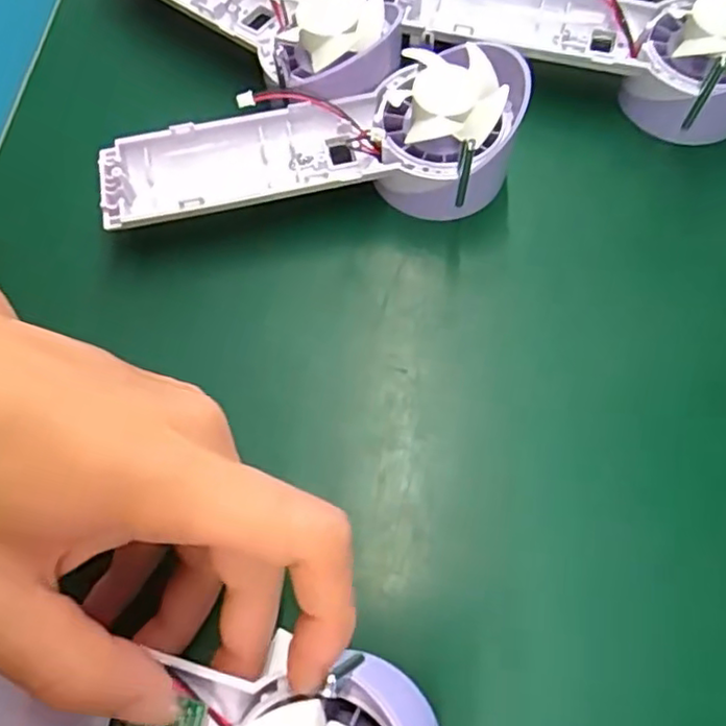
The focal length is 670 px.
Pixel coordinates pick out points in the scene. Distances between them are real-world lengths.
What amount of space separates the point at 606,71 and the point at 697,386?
23.5 cm

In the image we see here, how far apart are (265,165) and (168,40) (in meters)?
0.138

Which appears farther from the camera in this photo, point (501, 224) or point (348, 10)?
point (501, 224)

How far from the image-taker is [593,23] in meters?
0.309

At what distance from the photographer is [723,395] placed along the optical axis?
44.0cm

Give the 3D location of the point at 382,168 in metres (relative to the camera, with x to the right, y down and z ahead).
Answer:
(0.008, -0.080, 0.270)

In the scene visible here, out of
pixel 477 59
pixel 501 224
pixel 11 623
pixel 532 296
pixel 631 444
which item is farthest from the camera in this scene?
pixel 631 444

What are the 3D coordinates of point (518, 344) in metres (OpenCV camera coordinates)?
(0.109, -0.013, 0.463)

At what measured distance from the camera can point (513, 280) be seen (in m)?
0.423

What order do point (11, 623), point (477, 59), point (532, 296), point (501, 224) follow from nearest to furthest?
point (11, 623) < point (477, 59) < point (501, 224) < point (532, 296)

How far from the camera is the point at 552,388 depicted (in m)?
0.480

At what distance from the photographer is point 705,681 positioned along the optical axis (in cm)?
48.8

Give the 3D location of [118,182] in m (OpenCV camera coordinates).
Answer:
(-0.099, -0.074, 0.267)

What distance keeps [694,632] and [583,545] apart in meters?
0.095

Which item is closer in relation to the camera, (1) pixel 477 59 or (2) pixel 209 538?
(2) pixel 209 538

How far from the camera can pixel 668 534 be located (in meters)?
0.494

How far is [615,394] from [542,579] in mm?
166

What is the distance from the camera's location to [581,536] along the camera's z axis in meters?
0.518

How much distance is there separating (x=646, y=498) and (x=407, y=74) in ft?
1.183

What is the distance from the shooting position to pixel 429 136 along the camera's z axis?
0.859 feet

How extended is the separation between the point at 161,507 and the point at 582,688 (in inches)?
18.33

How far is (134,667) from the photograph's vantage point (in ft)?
0.587

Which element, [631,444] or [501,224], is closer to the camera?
[501,224]
